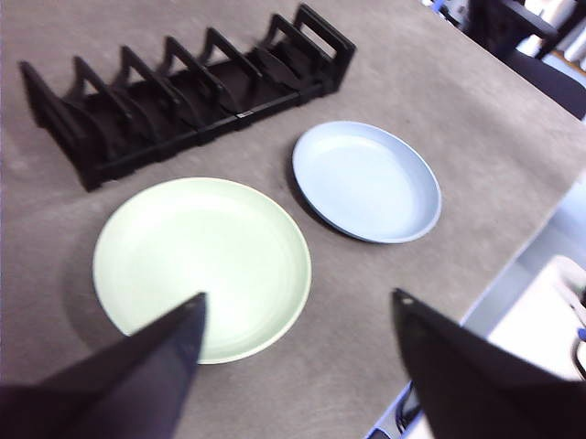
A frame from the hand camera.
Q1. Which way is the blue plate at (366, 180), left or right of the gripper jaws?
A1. right

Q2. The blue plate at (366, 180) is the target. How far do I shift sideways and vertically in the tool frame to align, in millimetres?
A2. 88 mm right and 72 mm down

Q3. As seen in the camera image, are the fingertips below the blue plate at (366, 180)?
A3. yes

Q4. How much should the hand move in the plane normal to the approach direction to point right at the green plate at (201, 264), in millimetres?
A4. 98 mm left and 116 mm down

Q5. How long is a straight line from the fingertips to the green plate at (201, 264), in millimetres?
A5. 300 mm

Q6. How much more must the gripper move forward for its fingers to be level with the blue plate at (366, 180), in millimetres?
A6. 419 mm

